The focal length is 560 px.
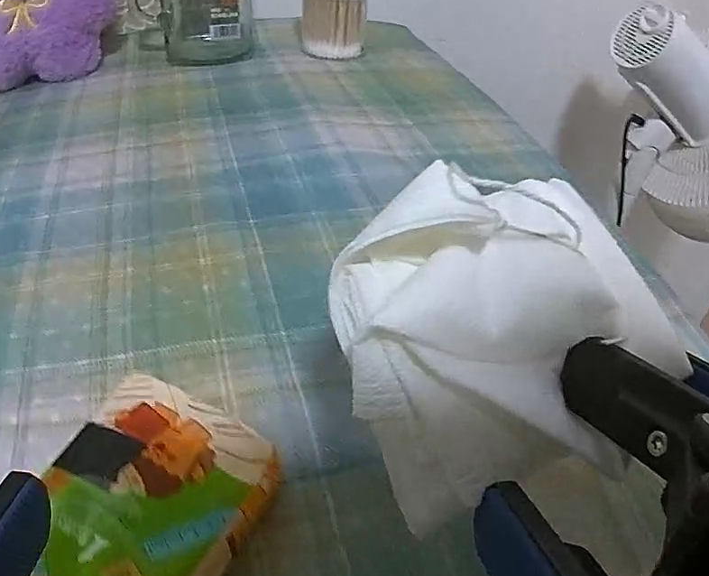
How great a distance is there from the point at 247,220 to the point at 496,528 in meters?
0.193

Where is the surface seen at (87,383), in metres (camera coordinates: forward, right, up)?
(0.180, -0.095, -0.034)

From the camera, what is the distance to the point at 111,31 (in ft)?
1.376

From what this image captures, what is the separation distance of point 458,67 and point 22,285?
547 millimetres

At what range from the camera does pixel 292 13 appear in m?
0.518

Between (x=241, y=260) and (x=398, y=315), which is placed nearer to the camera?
(x=398, y=315)

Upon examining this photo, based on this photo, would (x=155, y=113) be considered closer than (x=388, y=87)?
Yes

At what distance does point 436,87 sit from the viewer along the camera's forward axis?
413 millimetres

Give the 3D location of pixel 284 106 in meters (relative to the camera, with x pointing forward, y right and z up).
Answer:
(0.357, -0.044, 0.122)

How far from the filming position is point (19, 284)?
0.213m

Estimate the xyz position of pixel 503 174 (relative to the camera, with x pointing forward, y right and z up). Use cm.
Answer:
(31.8, 9.0, 6.7)

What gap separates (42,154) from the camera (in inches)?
11.65

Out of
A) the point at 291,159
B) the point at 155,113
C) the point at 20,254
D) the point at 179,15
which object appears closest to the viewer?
the point at 20,254

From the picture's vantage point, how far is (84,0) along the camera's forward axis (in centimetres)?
36.6

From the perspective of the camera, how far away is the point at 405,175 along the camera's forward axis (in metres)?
0.303

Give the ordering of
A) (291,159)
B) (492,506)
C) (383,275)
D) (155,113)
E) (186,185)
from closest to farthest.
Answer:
(492,506)
(383,275)
(186,185)
(291,159)
(155,113)

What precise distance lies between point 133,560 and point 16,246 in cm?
18.2

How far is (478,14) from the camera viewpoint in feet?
1.877

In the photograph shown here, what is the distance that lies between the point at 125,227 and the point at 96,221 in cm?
1.8

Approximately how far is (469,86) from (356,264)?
0.348m

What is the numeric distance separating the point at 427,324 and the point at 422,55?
417 mm

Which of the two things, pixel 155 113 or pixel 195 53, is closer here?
pixel 155 113

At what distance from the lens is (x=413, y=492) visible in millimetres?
118
